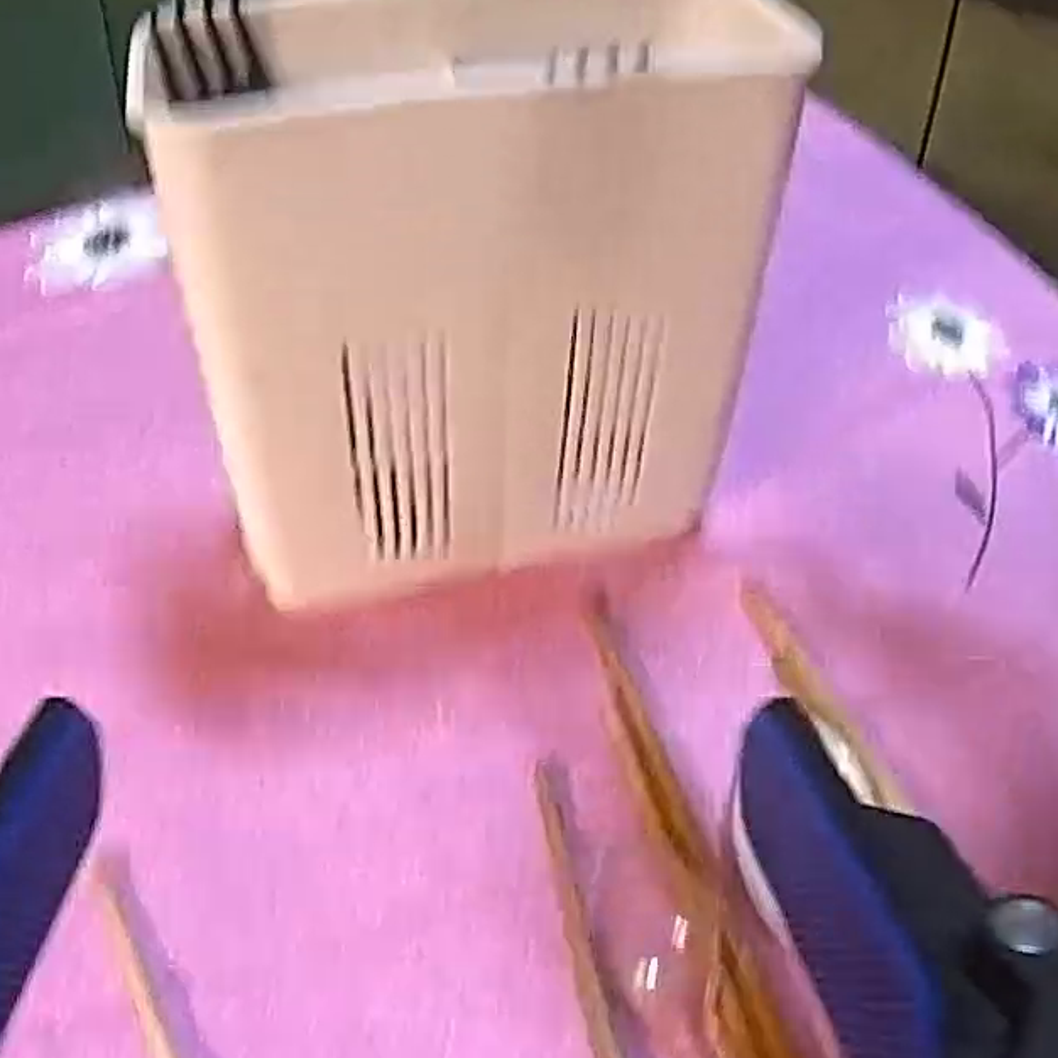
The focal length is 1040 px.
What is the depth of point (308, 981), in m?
0.220
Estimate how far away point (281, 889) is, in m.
0.237
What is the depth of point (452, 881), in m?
0.237
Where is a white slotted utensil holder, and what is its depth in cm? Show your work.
Position in the image: (470, 261)
Edge pixels: (187, 318), (780, 196)
Apparent size = sqrt((780 - 187)^2 + (318 - 196)^2) = 605 px
Real size ≈ 13.3 cm
Depth = focal length * real size / apparent size = 1040 * 13.3 / 605 = 22.9 cm
